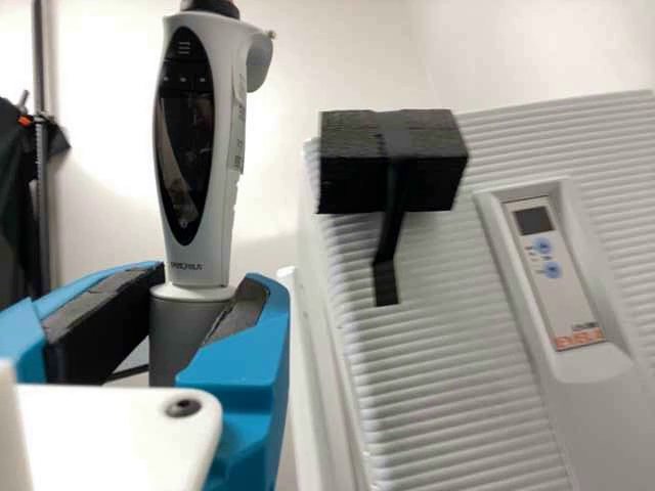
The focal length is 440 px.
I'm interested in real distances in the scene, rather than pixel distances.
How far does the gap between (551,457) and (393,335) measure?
0.422 feet

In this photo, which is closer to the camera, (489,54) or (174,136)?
(174,136)

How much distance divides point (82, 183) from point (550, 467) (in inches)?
53.85

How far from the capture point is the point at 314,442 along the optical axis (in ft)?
1.131

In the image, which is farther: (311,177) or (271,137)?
(271,137)

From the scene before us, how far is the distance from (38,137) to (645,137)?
4.875 ft

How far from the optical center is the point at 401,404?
1.017 feet

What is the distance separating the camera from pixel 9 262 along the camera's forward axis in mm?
1238

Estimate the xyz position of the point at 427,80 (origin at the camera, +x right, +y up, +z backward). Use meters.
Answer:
(0.267, 0.446, -1.203)

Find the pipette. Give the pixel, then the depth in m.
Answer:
(201, 152), 0.121 m

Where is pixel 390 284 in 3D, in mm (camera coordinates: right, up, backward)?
(47, -29, -334)

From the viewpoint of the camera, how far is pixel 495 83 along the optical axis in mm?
810

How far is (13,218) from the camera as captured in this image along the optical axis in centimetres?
128.8

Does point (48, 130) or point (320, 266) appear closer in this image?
point (320, 266)

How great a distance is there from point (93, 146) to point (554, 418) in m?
1.397

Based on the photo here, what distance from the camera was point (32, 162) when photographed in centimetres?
133.4

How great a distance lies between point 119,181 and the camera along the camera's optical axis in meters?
1.291

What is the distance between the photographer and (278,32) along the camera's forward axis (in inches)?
53.57
